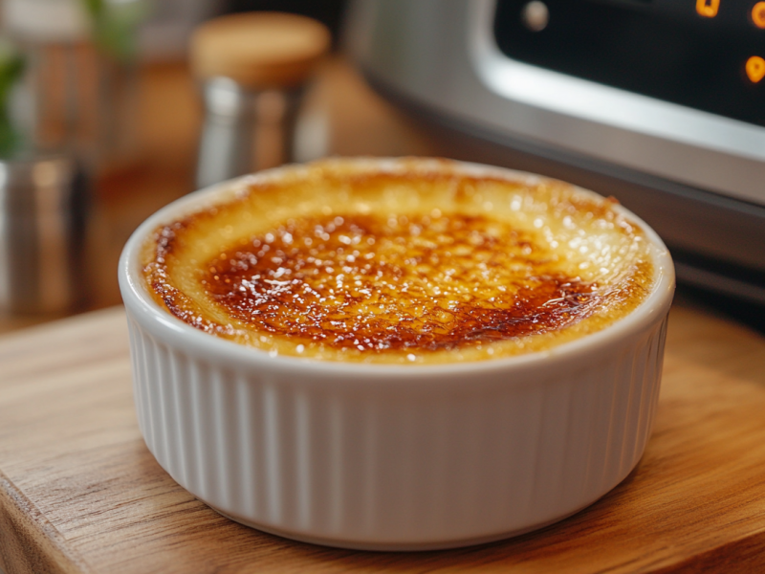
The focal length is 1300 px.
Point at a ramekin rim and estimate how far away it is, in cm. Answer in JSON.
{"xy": [339, 367], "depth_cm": 21.7}
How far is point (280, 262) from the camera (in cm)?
26.9
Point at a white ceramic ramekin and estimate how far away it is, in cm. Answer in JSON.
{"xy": [395, 424], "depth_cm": 21.9}
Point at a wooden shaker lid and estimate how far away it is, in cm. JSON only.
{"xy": [259, 49], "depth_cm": 39.5}
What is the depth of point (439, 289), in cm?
25.6
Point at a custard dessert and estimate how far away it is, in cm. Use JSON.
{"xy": [402, 261], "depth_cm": 26.9}
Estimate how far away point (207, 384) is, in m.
0.23
